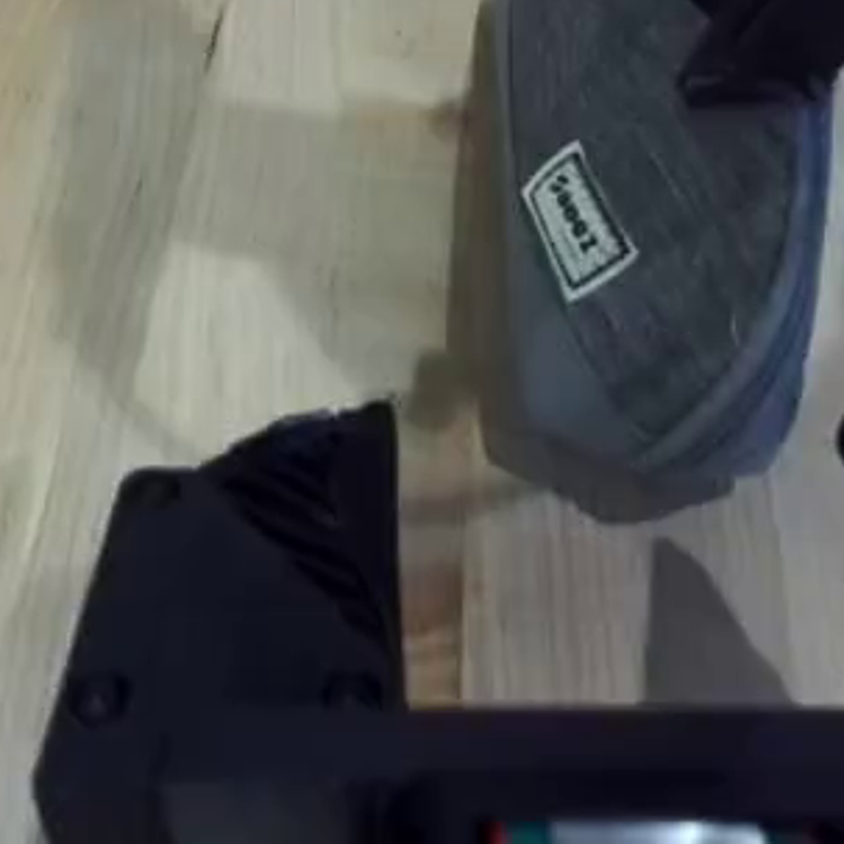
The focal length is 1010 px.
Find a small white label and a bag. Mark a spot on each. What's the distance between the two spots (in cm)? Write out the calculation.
Small white label: pixel (572, 215), depth ≈ 25.0 cm
Bag: pixel (667, 260), depth ≈ 23.0 cm
Difference in the image plane ≈ 2.2 cm
Depth difference = 25.0 − 23.0 = 2.0 cm
Distance = √(difference in the image plane² + depth difference²) = √(2.2² + 2.0²) = 3.0 cm
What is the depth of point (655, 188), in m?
0.234
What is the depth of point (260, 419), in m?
0.270
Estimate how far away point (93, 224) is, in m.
0.291
